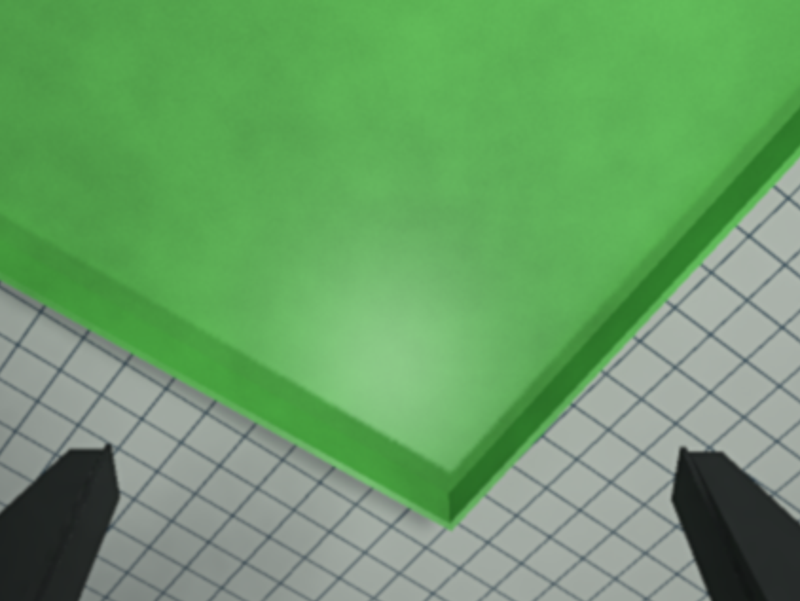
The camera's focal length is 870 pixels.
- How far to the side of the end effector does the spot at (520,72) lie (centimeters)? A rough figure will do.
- 4 cm right
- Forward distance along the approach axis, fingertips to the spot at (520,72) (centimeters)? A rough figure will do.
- 16 cm
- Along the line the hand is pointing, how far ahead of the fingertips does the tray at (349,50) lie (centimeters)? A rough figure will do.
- 16 cm
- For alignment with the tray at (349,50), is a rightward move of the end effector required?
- no
